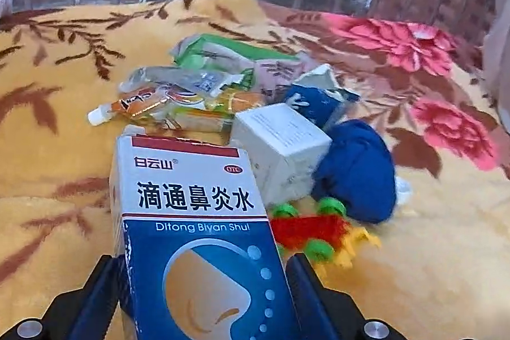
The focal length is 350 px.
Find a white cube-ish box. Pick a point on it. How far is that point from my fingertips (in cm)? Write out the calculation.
Where the fingertips would meet: pixel (204, 269), depth: about 13.1 cm
White cube-ish box: pixel (279, 145), depth: about 25.6 cm
Forward = object depth - fingertip depth = 25.6 - 13.1 = 12.5 cm
Right of the fingertips: about 5.5 cm
Down from the fingertips: about -6.0 cm
Distance = sqrt(forward^2 + right^2 + down^2) = sqrt(12.5^2 + 5.5^2 + (-6.0)^2) = 14.9 cm
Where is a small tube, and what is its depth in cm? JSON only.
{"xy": [118, 108], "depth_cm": 32.0}
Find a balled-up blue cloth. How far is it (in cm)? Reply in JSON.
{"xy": [358, 175], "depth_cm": 26.1}
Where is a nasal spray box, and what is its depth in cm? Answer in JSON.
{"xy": [214, 319], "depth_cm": 8.9}
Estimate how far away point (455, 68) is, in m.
0.632
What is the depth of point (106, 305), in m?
0.096
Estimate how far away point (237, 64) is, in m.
0.347
